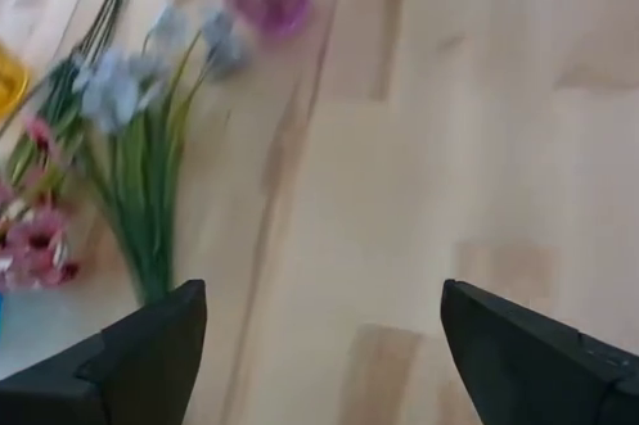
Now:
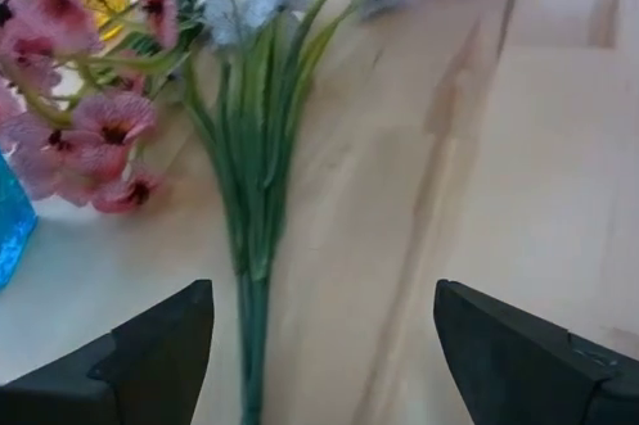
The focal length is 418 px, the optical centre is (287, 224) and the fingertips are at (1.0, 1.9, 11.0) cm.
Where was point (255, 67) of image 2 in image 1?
[133, 151]
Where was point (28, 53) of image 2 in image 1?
out of view
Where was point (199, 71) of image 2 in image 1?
[94, 142]
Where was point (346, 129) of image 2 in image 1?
[206, 193]
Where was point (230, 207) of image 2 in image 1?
[133, 274]
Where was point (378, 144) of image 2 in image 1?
[227, 210]
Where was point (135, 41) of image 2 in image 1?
[29, 147]
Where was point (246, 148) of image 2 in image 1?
[135, 224]
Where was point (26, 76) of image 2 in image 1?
out of view
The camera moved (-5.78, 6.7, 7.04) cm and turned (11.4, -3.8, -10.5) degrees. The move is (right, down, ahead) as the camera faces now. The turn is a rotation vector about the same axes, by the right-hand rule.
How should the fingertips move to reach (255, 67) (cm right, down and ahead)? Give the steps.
Match in image 1: (133, 151)
Lens distortion: small
Without the rotation = (133, 151) rotated by (-11.4, 3.8, 10.5) degrees = (174, 212)
Parallax in y = 212 - 67 = 145 px
Pixels from centre = 212 - 224 = -12 px
Depth = (focal length * move down - pixels from centre * move ahead) / parallax = (418 * 6.7 - (-12) * 7.04) / 145 = (2800.6 - (-84.48)) / 145 = 2885.08 / 145 = 19.9 cm
Right of the camera = (x - centre x) * depth / focal length = (255 - 287) * 19.9 / 418 = -1.5 cm
Down from the camera = (y - centre y) * depth / focal length = (67 - 224) * 19.9 / 418 = -7.5 cm
Offset = (right, down, depth) - fingertips = (-1.5, -7.5, 19.9) - (1.0, 1.9, 11.0) = (-2.5, -9.4, 8.9) cm
Would closing now pinch that exact spot? no
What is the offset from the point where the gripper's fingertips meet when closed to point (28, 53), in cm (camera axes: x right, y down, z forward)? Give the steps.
Match in image 1: out of view, so can't triangulate
Depth by eye ≈ 14.8 cm
Right of the camera ≈ -9.3 cm
Down from the camera ≈ -6.2 cm
Offset = (right, down, depth) - fingertips = (-9.3, -6.2, 14.8) - (1.0, 1.9, 11.0) = (-10.3, -8.1, 3.8) cm
Would closing now pinch that exact spot? no
